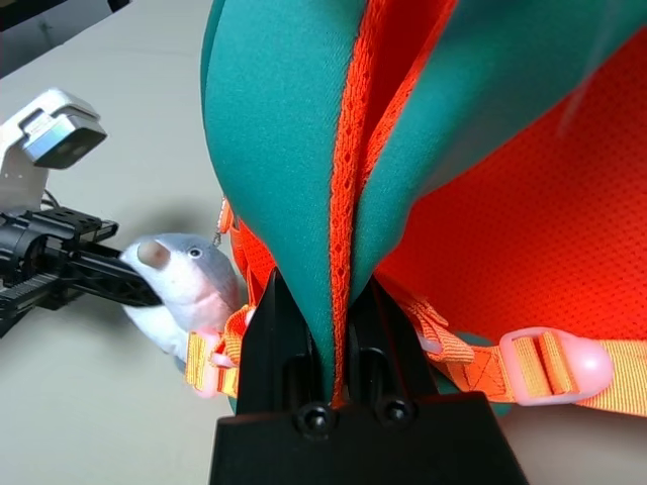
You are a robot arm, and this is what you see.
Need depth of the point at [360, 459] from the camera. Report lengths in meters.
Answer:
0.061 meters
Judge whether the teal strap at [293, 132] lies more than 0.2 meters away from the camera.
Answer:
no
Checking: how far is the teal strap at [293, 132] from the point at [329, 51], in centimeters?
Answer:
1.6 centimeters
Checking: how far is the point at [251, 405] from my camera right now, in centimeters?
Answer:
7.5 centimeters
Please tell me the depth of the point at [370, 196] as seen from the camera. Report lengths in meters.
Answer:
0.077 meters
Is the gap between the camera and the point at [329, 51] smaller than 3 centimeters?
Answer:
no
